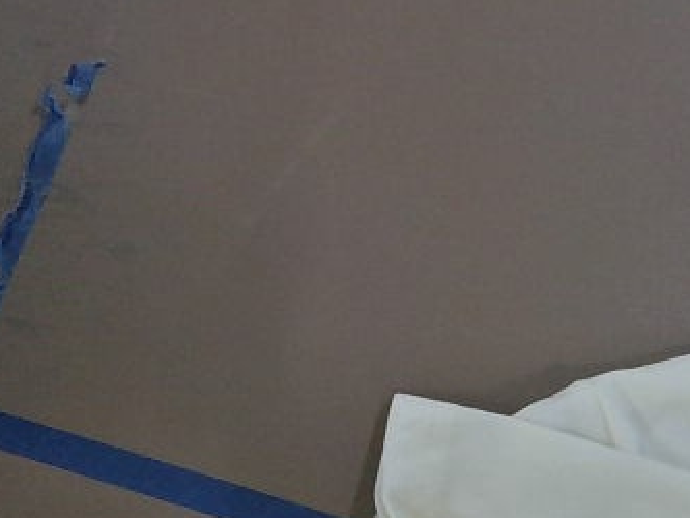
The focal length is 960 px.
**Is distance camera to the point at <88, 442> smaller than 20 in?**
Yes

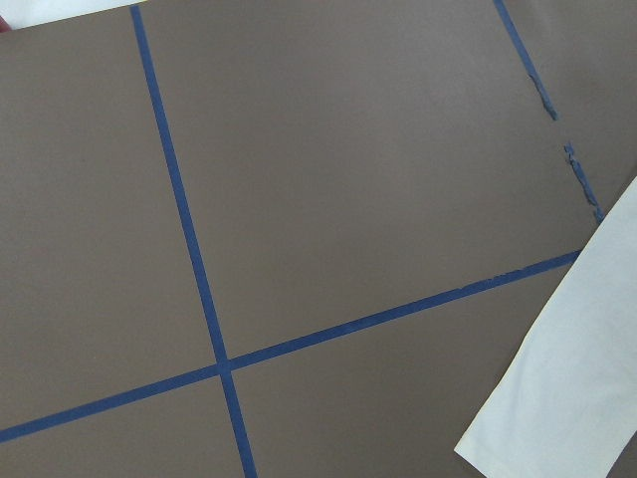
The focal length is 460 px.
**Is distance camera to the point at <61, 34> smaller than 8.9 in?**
No

